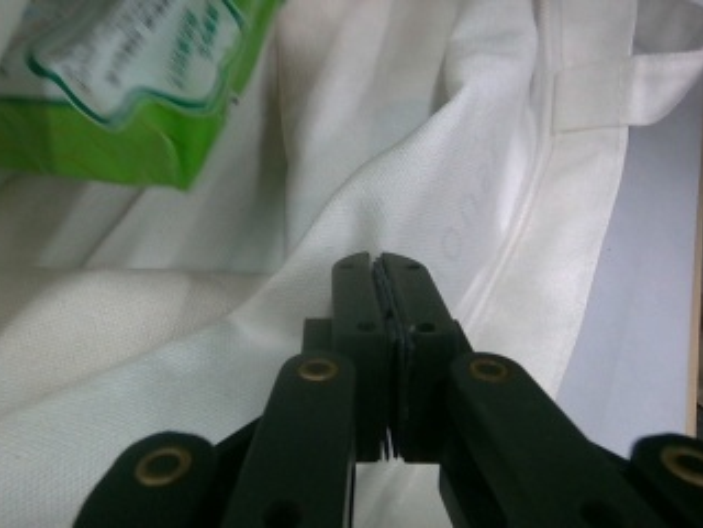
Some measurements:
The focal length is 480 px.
Input: Which is at a greater distance from the camera, the spot at pixel (655,295) or the spot at pixel (341,232)?
Output: The spot at pixel (655,295).
Input: Which is at a greater distance from the camera, the spot at pixel (433,40) or the spot at pixel (3,375)?
Output: The spot at pixel (433,40).
Input: Which is at a greater distance from the camera, the spot at pixel (271,141) or the spot at pixel (25,194)?
Output: The spot at pixel (271,141).
Input: What depth would a depth sensor at the camera report for the spot at pixel (592,56)? A rough figure will do.
Output: ~0.18m.
Input: What distance is there between the spot at pixel (271,141) and the spot at pixel (3,375)? A rough figure will do.
Output: ~0.10m.
Input: Kindly provide the distance between the spot at pixel (341,232) and the spot at pixel (592,56). A rough figure will do.
Output: ~0.14m.
